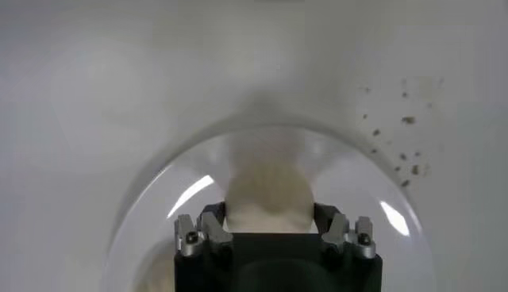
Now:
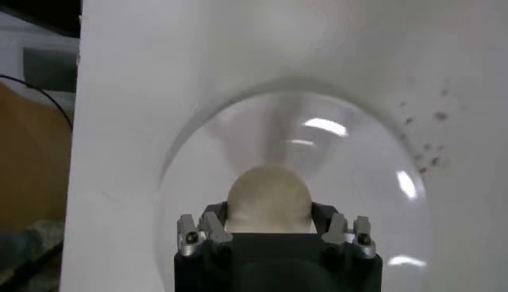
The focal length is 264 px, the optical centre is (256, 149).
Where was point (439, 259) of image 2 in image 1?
[451, 281]
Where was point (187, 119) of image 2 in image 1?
[130, 182]
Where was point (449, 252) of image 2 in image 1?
[460, 269]
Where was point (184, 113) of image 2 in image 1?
[125, 176]
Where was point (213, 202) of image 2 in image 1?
hidden
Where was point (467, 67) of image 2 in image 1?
[420, 64]
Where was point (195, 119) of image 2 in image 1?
[139, 180]
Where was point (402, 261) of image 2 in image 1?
out of view
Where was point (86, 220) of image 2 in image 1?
out of view
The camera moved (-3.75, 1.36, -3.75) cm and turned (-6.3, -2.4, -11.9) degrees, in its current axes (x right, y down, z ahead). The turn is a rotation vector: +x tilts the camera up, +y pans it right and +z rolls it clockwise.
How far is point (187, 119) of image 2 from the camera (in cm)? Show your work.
Same point in image 1: (130, 182)
Lens distortion: small
Corrected for the turn = (130, 182) rotated by (6.3, 2.4, 11.9) degrees = (143, 128)
Disparity in x = 143 - 187 = -44 px
Pixels from centre = 143 - 256 = -113 px
Depth = (focal length * move right - pixels from centre * move ahead) / disparity = (264 * (-3.75) - (-113) * (-3.75)) / (-44) = (-990 - 423.75) / (-44) = -1413.75 / (-44) = 32.1 cm
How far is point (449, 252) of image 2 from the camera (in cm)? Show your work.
Same point in image 1: (460, 269)
Lens distortion: small
Corrected for the turn = (460, 269) rotated by (6.3, 2.4, 11.9) degrees = (441, 278)
Disparity in y = 278 - 252 = 26 px
Pixels from centre = 278 - 149 = 129 px
Depth = (focal length * move down - pixels from centre * move ahead) / disparity = (264 * 1.36 - 129 * (-3.75)) / 26 = (359.04 - (-483.75)) / 26 = 842.79 / 26 = 32.4 cm
